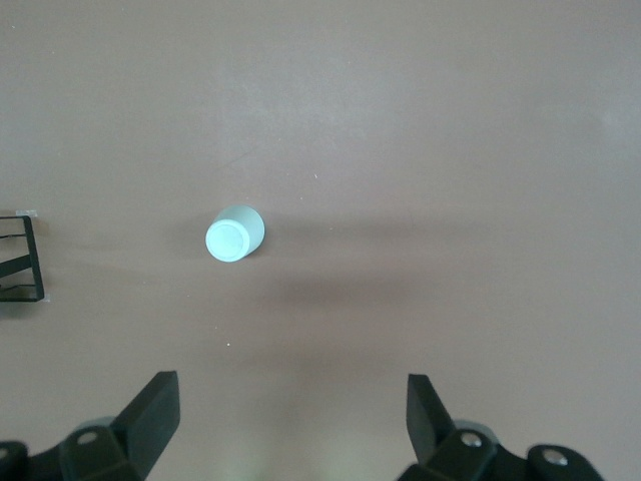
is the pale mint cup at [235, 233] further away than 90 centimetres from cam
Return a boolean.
False

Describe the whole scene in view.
A pale mint cup sits on a plain, smooth grey surface with soft shadows around it. Part of a black frame-like object shows at the left edge, held with bits of clear tape. Two black gripper fingers reach in from the bottom corners.

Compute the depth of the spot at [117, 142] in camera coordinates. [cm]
54.9 centimetres

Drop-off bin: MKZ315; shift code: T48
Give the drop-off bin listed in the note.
MKZ315

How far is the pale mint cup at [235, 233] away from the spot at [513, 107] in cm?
42.0 centimetres

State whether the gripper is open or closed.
It is open.

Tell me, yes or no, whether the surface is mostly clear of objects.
Yes, most of the surface is empty.

